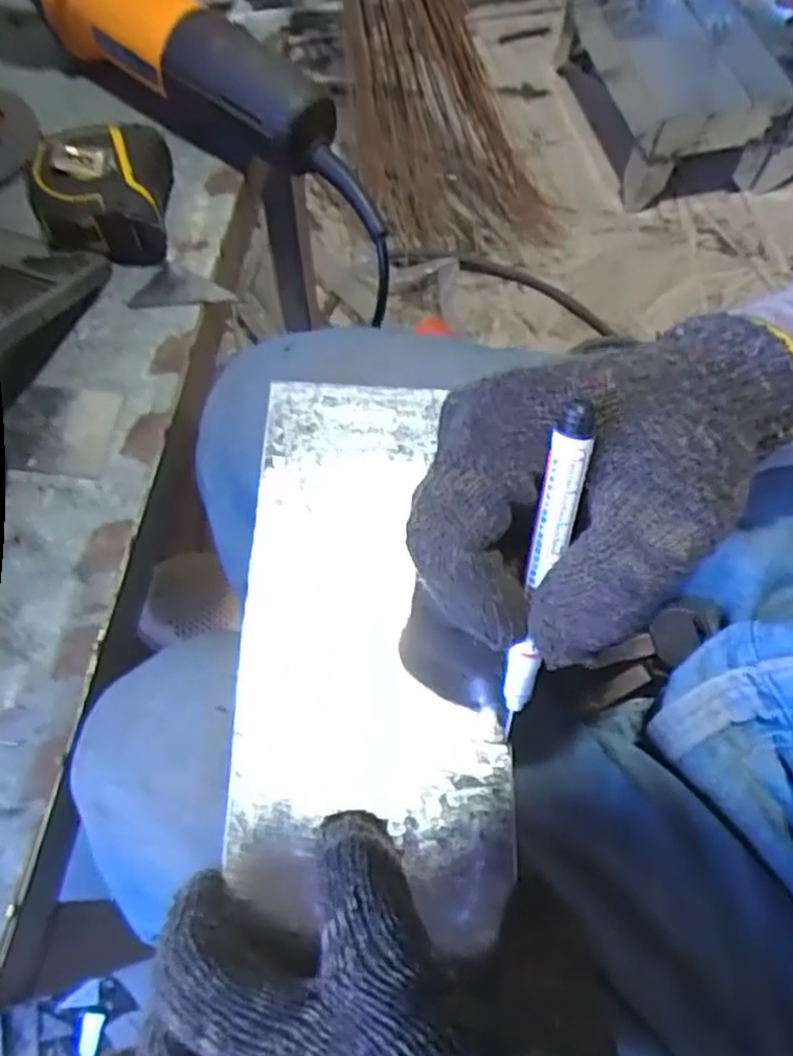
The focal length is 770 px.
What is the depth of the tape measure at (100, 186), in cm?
45.0
